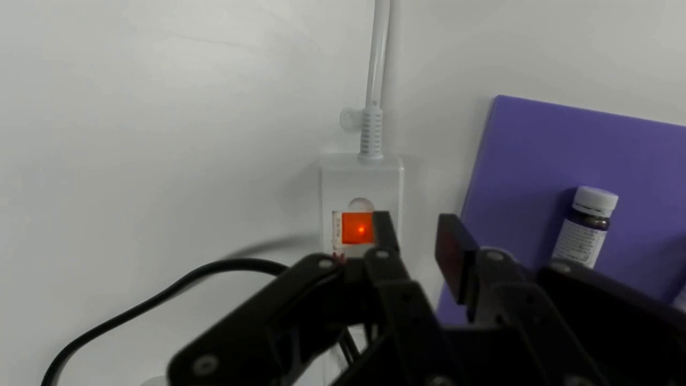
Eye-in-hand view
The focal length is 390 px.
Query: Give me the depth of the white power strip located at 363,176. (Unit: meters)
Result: 0.22
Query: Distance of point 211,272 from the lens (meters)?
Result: 0.28
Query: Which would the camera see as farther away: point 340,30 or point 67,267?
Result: point 67,267
